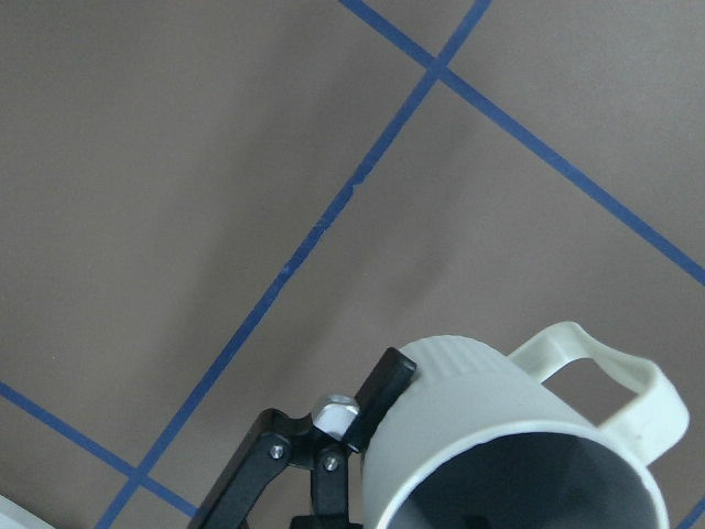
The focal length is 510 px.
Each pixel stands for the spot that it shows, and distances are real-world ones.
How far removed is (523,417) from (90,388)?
0.364 m

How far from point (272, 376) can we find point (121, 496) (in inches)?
6.38

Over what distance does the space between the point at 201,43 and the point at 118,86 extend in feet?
0.222

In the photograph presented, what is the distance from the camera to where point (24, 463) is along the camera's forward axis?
1.352ft

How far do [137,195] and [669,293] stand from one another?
412 millimetres

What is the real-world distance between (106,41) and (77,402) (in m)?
0.275

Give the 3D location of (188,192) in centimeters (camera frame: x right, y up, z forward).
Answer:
(-12.2, 5.6, 38.1)

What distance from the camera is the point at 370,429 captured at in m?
0.186

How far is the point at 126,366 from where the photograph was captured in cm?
40.1

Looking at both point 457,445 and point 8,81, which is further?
point 8,81

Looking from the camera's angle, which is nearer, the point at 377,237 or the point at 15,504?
the point at 377,237

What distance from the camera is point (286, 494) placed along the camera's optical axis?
419 mm

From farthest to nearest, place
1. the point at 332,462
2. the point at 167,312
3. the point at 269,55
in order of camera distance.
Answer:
the point at 167,312 > the point at 269,55 > the point at 332,462

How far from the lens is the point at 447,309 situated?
0.396 m

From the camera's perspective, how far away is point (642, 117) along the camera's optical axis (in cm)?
37.6

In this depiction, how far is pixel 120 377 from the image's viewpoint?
1.319 feet

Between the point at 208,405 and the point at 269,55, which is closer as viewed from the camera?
the point at 269,55

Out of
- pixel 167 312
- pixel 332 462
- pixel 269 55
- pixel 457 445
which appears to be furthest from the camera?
pixel 167 312

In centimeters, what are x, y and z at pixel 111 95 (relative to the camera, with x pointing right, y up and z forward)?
(-17.5, 12.5, 37.0)

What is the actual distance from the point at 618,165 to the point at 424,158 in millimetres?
145

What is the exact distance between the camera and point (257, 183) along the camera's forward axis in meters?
0.381

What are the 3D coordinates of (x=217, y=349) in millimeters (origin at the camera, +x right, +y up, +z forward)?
(-106, -64, 400)

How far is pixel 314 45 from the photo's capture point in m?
0.367
